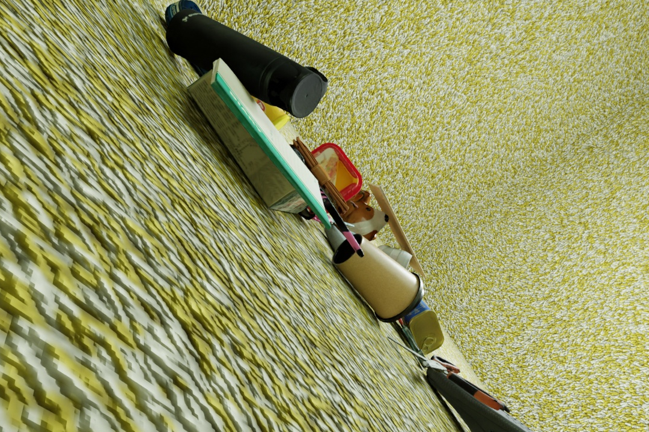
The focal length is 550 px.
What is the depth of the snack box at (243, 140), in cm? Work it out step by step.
Edges: (206, 74), (303, 209)
True span across the view ~ 22.3 cm
Apparent span = sqrt((303 - 206)**2 + (209 - 74)**2) = 166 px
Distance = focal length * true span / apparent span = 550 * 22.3 / 166 = 73.9 cm
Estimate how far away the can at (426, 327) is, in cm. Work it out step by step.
Edges: (414, 308), (438, 348)
True span across the view ~ 8.9 cm
Apparent span = sqrt((438 - 414)**2 + (348 - 308)**2) = 47 px
Distance = focal length * true span / apparent span = 550 * 8.9 / 47 = 104.1 cm
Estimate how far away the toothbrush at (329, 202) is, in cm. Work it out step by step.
Edges: (301, 148), (360, 256)
True span across the view ~ 17.3 cm
Apparent span = sqrt((360 - 301)**2 + (256 - 148)**2) = 123 px
Distance = focal length * true span / apparent span = 550 * 17.3 / 123 = 77.4 cm
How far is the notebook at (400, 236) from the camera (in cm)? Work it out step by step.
Edges: (373, 184), (421, 276)
True span across the view ~ 21.8 cm
Apparent span = sqrt((421 - 373)**2 + (276 - 184)**2) = 104 px
Distance = focal length * true span / apparent span = 550 * 21.8 / 104 = 115.3 cm
